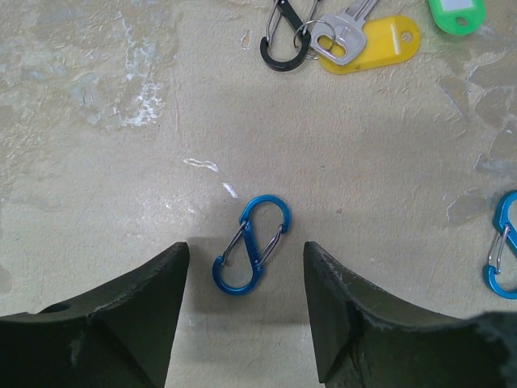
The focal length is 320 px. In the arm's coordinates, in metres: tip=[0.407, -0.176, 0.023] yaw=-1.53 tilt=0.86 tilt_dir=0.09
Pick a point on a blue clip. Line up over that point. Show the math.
Blue clip: pixel (257, 258)
Spot straight below the gripper: (245, 248)
Gap right in the picture ≈ 0.006 m
Gap up in the picture ≈ -0.005 m
Picture right, in the arm's axes = (cos(yaw), sin(yaw)) = (cos(-1.53), sin(-1.53)) = (0.041, -0.999)
Picture up, in the arm's axes = (-sin(yaw), cos(yaw)) = (0.999, 0.041)
Move = gap right × picture right + gap up × picture up = 0.006 × (0.041, -0.999) + (-0.005) × (0.999, 0.041) = (-0.005, -0.006) m
Goal = tip + move = (0.407, -0.176) + (-0.005, -0.006) = (0.402, -0.182) m
Length of the move = √((-0.005)² + (-0.006)²) = 0.008 m
Already lined up (within 0.02 m)? 0.008 < 0.02, so yes
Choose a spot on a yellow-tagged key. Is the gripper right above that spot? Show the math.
Yellow-tagged key: pixel (393, 35)
Spot straight below the gripper: (245, 248)
Gap right in the picture ≈ 0.070 m
Gap up in the picture ≈ 0.100 m
Picture right, in the arm's axes = (cos(yaw), sin(yaw)) = (cos(-1.53), sin(-1.53)) = (0.041, -0.999)
Picture up, in the arm's axes = (-sin(yaw), cos(yaw)) = (0.999, 0.041)
Move = gap right × picture right + gap up × picture up = 0.070 × (0.041, -0.999) + 0.100 × (0.999, 0.041) = (0.103, -0.066) m
Goal = tip + move = (0.407, -0.176) + (0.103, -0.066) = (0.510, -0.242) m
Length of the move = √(0.103² + (-0.066)²) = 0.122 m
Lined up (within 0.02 m)? 0.122 ≥ 0.02, so no
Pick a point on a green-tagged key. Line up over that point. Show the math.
Green-tagged key: pixel (458, 16)
Spot straight below the gripper: (245, 248)
Gap right in the picture ≈ 0.096 m
Gap up in the picture ≈ 0.104 m
Picture right, in the arm's axes = (cos(yaw), sin(yaw)) = (cos(-1.53), sin(-1.53)) = (0.041, -0.999)
Picture up, in the arm's axes = (-sin(yaw), cos(yaw)) = (0.999, 0.041)
Move = gap right × picture right + gap up × picture up = 0.096 × (0.041, -0.999) + 0.104 × (0.999, 0.041) = (0.108, -0.092) m
Goal = tip + move = (0.407, -0.176) + (0.108, -0.092) = (0.515, -0.268) m
Length of the move = √(0.108² + (-0.092)²) = 0.142 m
Already lined up (within 0.02 m)? 0.142 ≥ 0.02, so no
